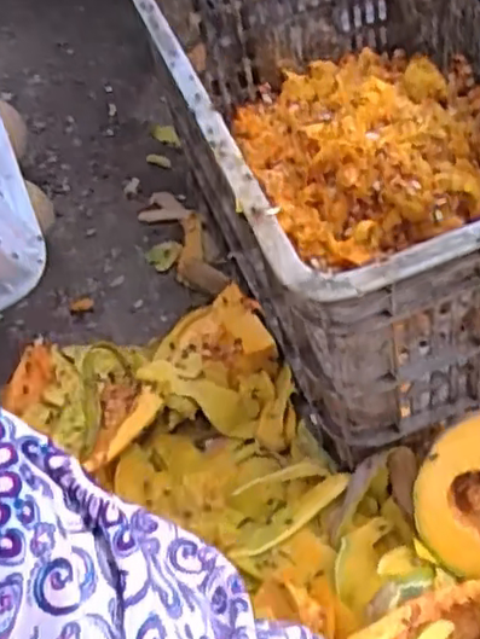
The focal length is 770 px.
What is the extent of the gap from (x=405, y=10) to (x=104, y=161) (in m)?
0.45

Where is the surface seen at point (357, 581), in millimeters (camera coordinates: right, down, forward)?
(87, 192, 562)

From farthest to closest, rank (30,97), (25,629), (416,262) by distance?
(30,97), (416,262), (25,629)

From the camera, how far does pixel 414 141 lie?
28.21 inches

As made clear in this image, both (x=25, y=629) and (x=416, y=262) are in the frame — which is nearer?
(x=25, y=629)

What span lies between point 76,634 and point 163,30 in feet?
1.97

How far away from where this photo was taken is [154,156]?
1.05 meters

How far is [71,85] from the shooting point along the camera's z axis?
1.20 m

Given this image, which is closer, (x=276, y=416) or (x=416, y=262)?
(x=416, y=262)

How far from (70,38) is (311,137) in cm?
70.9

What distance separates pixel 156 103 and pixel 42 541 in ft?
3.24

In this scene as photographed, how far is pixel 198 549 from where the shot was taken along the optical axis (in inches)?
10.18

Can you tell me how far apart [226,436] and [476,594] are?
0.30 m

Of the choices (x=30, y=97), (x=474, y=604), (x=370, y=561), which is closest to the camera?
(x=474, y=604)

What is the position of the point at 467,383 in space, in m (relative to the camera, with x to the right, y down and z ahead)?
(0.178, 0.050, 0.589)

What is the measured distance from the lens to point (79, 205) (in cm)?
100.7

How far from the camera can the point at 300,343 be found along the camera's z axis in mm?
576

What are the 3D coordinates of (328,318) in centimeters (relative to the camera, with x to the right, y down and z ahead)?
(5.7, -0.1, 48.7)

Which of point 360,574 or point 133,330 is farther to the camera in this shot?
point 133,330

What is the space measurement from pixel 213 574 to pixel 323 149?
1.761ft

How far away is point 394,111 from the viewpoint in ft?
2.38

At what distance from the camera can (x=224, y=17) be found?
0.90 m

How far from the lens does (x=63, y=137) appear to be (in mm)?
1109
